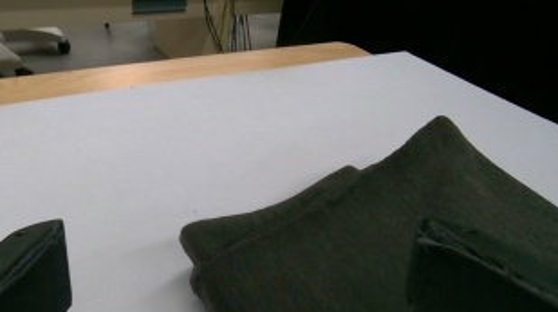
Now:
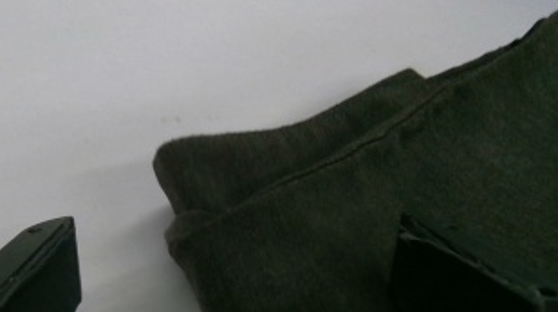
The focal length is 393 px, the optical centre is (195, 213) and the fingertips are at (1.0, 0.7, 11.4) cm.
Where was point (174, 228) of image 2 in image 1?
[193, 273]
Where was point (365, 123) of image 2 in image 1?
[308, 201]
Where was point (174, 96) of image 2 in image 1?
[191, 196]
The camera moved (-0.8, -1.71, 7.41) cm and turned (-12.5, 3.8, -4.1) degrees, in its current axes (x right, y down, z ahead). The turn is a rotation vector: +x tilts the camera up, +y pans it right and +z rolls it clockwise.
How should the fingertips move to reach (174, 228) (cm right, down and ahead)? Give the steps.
Same point in image 1: (193, 273)
Lens distortion: small
Corrected for the turn = (193, 273) rotated by (12.5, -3.8, 4.1) degrees = (166, 186)
Disparity in y = 186 − 228 = -42 px
Pixels from centre = 186 − 213 = -27 px
Depth = (focal length × move down − pixels from centre × move ahead) ÷ disparity = (393 × (-1.71) − (-27) × 7.41) ÷ (-42) = (-672.03 − (-200.07)) ÷ (-42) = -471.96 ÷ (-42) = 11.2 cm
Right of the camera = (x − centre x) × depth ÷ focal length = (174 − 195) × 11.2 ÷ 393 = -0.6 cm
Down from the camera = (y − centre y) × depth ÷ focal length = (228 − 213) × 11.2 ÷ 393 = 0.4 cm
Offset = (right, down, depth) − fingertips = (-0.6, 0.4, 11.2) − (1.0, 0.7, 11.4) = (-1.6, -0.3, -0.2) cm
Would the fingertips close on that exact spot? yes
